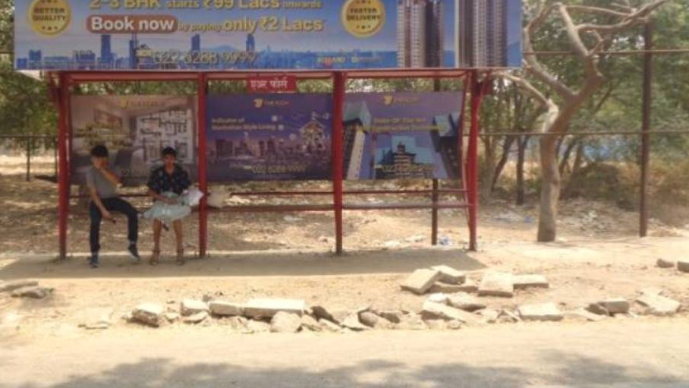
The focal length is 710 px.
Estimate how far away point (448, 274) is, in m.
8.039
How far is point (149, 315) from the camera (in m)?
6.895
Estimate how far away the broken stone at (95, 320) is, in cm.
692.6
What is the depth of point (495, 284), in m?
7.723
